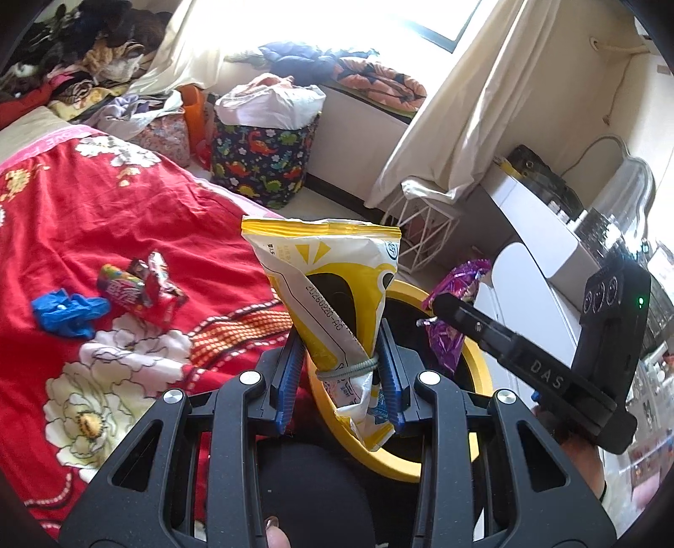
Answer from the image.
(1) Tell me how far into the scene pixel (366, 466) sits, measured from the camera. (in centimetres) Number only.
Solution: 17.5
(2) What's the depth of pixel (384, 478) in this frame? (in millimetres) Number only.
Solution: 176
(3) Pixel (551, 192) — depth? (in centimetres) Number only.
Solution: 90.0
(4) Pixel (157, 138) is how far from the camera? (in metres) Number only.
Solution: 0.927
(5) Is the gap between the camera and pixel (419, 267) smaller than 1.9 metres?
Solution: Yes.
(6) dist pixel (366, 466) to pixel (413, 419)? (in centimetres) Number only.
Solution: 16.8
